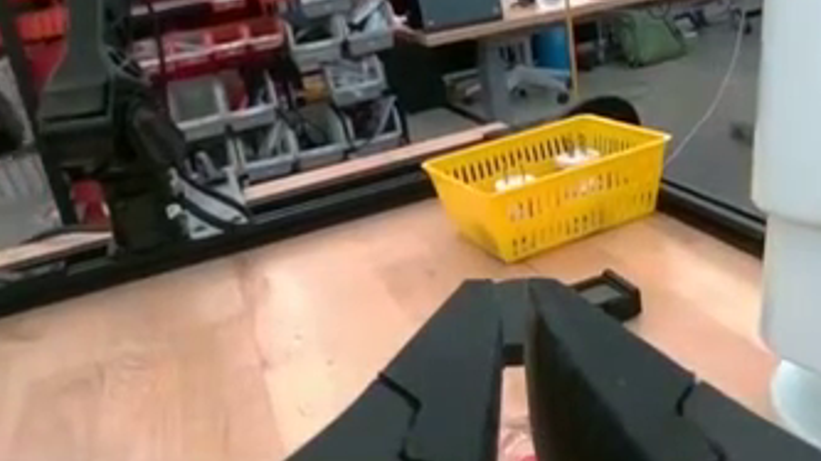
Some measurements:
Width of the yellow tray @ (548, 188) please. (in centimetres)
16.2 centimetres
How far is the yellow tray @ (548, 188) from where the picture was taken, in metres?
0.535 metres
